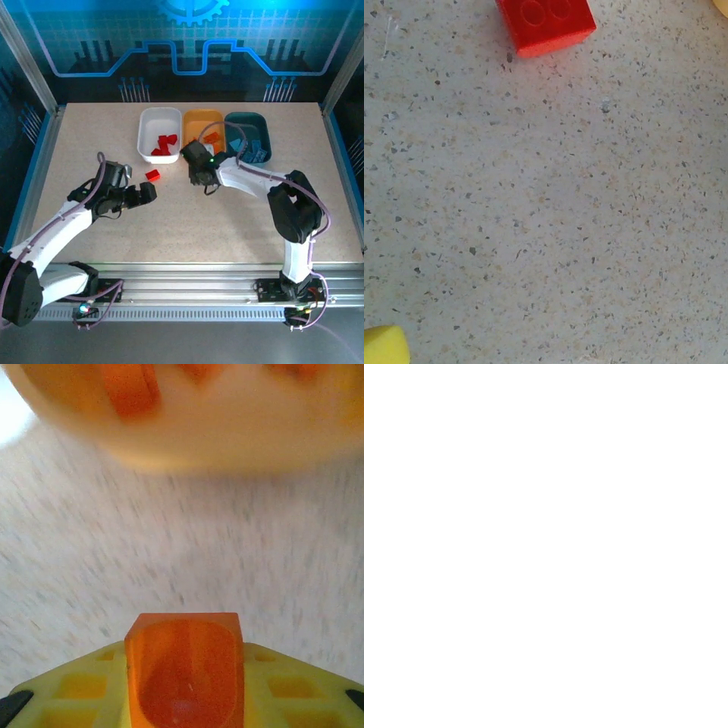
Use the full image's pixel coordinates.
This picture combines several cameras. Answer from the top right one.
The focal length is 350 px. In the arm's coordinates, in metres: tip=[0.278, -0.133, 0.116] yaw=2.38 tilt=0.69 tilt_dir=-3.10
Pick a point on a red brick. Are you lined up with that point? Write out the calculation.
Red brick: pixel (548, 20)
Spot straight below the gripper: (481, 281)
Gap right in the picture ≈ 0.027 m
Gap up in the picture ≈ 0.133 m
Picture right, in the arm's axes = (cos(yaw), sin(yaw)) = (cos(2.38), sin(2.38)) = (-0.724, 0.690)
Picture up, in the arm's axes = (-sin(yaw), cos(yaw)) = (-0.690, -0.724)
Move = gap right · picture right + gap up · picture up = 0.027 · (-0.724, 0.690) + 0.133 · (-0.690, -0.724) = (-0.111, -0.078) m
Target = tip + move = (0.278, -0.133) + (-0.111, -0.078) = (0.167, -0.211) m
Length of the move = √((-0.111)² + (-0.078)²) = 0.136 m
Lined up (within 0.02 m)? 0.136 ≥ 0.02, so no
